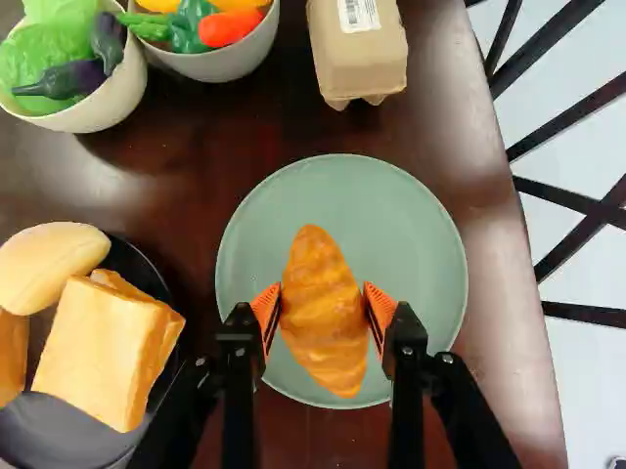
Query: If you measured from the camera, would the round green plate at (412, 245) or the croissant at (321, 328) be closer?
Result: Pretty sure it's the croissant.
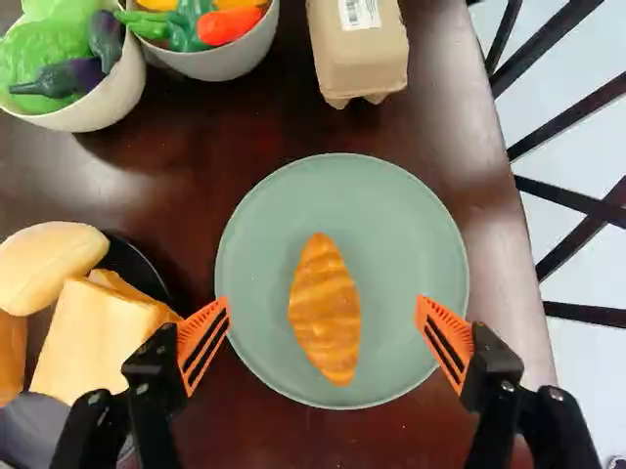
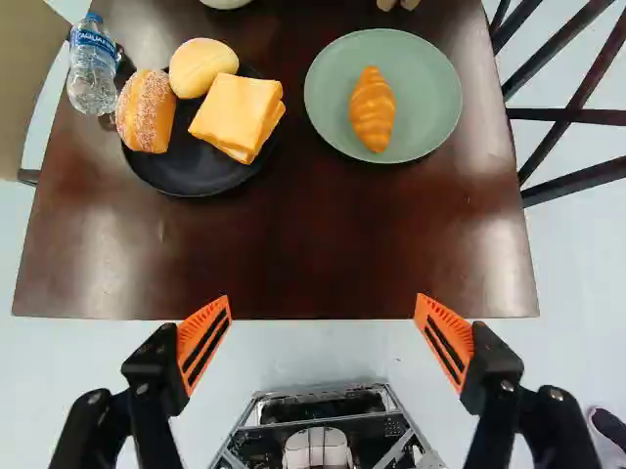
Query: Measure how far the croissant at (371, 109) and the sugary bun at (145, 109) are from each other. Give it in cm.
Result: About 32.6 cm apart.
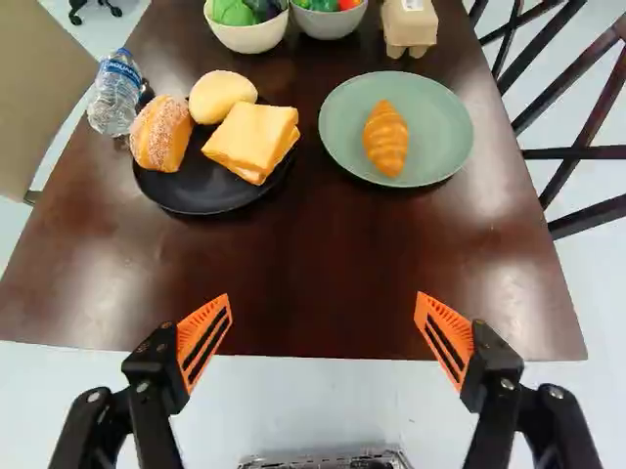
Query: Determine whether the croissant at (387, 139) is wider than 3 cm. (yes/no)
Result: Yes
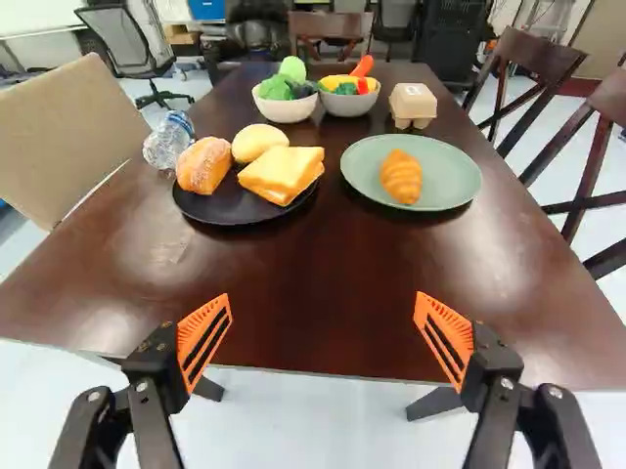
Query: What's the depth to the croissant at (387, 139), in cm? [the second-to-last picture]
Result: It's 34.3 cm away.
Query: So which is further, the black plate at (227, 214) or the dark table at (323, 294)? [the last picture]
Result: The black plate.
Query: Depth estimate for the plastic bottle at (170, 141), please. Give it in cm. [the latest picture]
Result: 43.3 cm.
